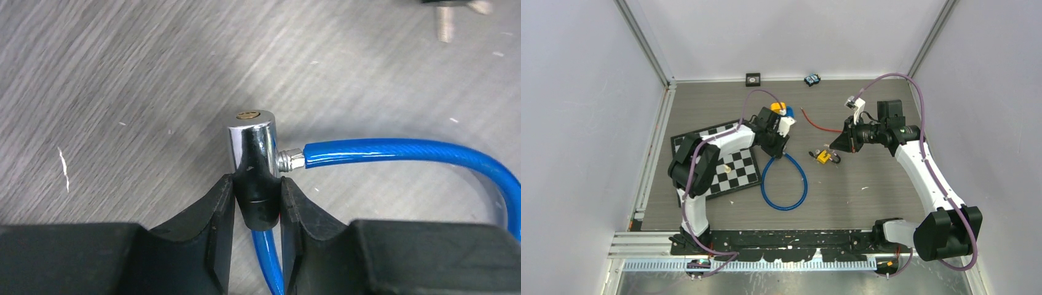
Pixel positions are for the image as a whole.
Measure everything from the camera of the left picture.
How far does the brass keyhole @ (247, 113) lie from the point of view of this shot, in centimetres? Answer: 13 cm
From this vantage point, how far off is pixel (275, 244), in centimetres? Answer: 17 cm
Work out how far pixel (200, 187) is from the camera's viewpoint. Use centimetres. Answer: 16 cm
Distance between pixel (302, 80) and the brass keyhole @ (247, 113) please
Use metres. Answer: 0.04 m
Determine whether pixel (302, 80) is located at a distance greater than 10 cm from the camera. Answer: yes
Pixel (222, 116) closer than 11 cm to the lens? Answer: no
